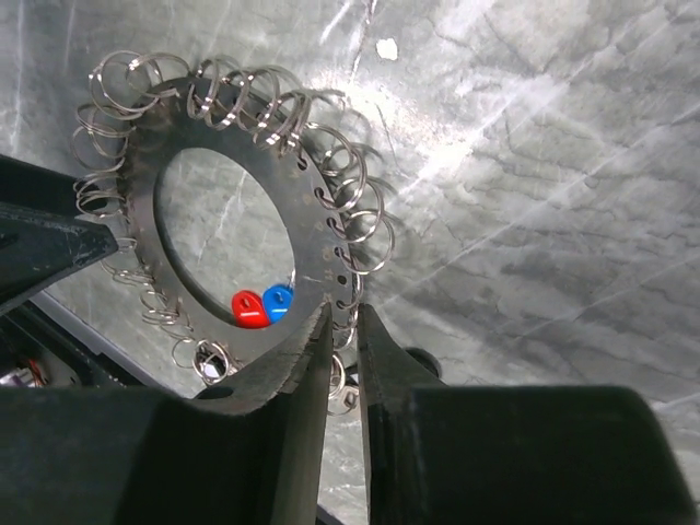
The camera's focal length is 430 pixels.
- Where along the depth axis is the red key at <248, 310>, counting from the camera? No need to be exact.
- 207 mm
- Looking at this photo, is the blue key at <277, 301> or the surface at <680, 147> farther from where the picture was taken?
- the blue key at <277, 301>
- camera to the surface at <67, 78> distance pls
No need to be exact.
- 201 mm
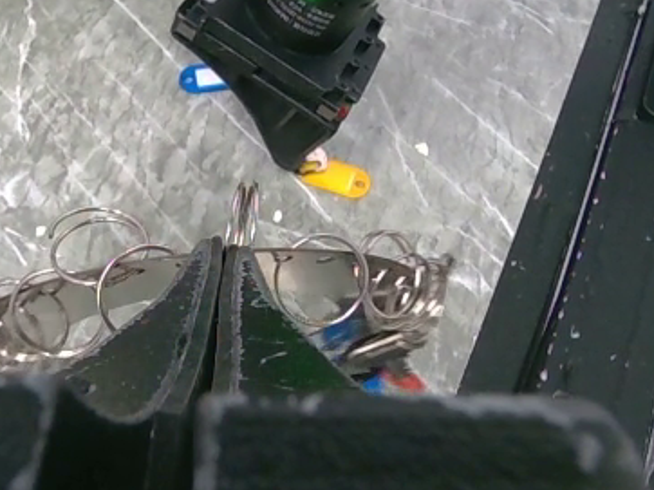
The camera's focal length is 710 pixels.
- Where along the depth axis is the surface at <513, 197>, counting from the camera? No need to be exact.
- 456 mm
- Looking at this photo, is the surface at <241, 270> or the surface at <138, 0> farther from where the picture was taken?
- the surface at <138, 0>
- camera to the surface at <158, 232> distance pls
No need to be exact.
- 418 mm
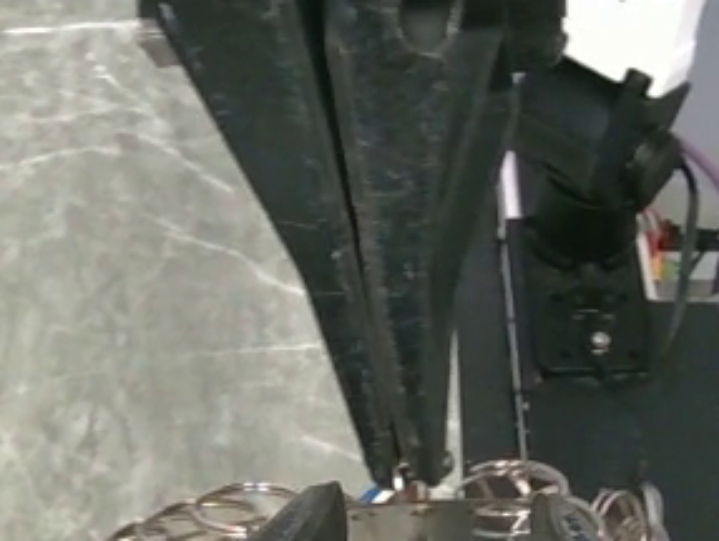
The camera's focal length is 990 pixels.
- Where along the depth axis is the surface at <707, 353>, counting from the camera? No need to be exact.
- 555 mm
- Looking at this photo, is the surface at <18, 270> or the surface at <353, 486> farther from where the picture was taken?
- the surface at <18, 270>
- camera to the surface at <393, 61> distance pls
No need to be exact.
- 134 mm
